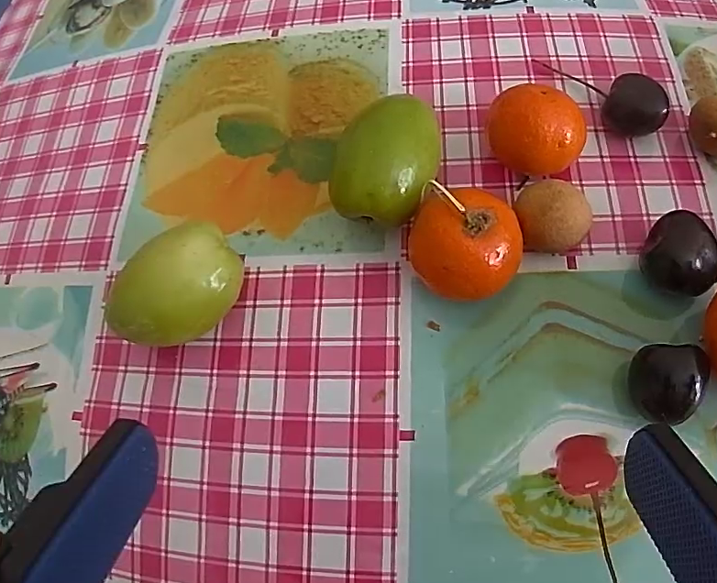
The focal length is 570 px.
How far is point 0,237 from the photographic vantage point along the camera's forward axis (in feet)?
0.793

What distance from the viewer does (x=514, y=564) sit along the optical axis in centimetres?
15.9

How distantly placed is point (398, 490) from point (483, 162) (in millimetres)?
125

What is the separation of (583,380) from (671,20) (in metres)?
0.183

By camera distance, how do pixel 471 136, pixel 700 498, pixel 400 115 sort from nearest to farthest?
pixel 700 498 < pixel 400 115 < pixel 471 136

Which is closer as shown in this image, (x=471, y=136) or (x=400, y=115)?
(x=400, y=115)

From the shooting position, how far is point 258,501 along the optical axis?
7.08 inches

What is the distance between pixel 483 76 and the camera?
0.224m

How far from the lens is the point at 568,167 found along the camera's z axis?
204mm

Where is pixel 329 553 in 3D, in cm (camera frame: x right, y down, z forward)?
(-1.0, 8.6, 17.0)

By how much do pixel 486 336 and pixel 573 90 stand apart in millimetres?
114

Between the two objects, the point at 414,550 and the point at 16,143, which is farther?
the point at 16,143

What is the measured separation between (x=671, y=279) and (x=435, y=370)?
8.6 cm

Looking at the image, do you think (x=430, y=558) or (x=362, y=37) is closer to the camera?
(x=430, y=558)

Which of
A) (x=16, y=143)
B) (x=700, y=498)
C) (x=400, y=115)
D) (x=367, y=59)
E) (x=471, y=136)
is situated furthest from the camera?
(x=16, y=143)

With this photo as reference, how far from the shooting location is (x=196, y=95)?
0.248 m

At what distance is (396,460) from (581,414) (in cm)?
6.3

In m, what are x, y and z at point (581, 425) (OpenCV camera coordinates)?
(0.072, 0.045, 0.171)

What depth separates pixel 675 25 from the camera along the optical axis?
21.8 cm

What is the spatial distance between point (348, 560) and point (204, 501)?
0.176 ft

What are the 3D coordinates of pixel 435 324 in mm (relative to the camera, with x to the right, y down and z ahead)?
(26, 12, 192)

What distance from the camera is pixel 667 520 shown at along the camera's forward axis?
8.5cm

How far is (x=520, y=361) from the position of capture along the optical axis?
7.17 inches
